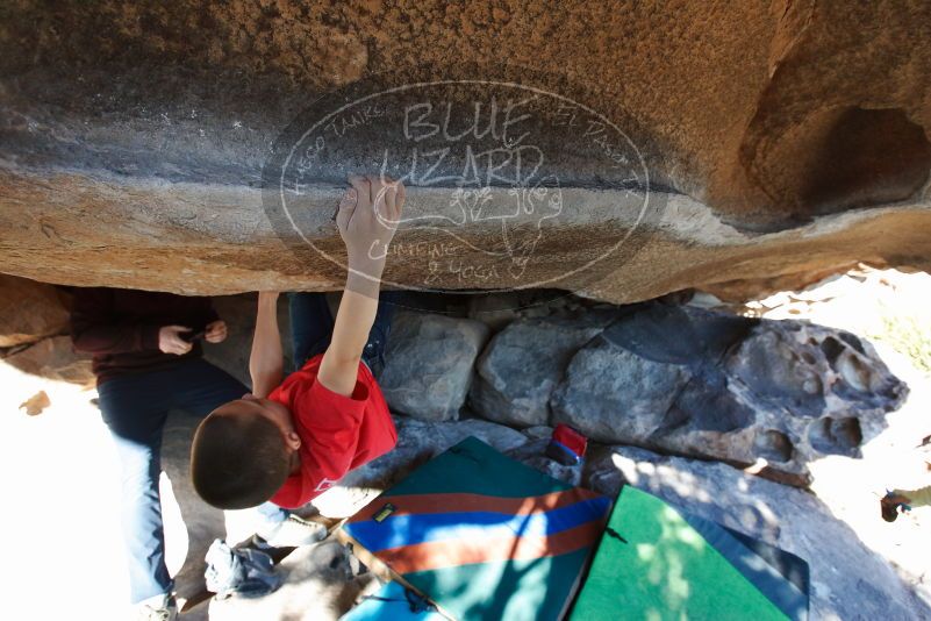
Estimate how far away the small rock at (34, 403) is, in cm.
219.9
